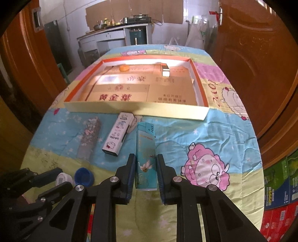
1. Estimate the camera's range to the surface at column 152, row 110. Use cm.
19.2 centimetres
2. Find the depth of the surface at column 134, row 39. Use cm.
135.5 centimetres
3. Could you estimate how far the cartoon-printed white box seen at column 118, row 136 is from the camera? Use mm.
172 millimetres
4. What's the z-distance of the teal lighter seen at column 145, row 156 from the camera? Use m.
0.123 metres
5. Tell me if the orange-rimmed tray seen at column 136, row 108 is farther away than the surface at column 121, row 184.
yes
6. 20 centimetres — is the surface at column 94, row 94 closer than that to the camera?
no
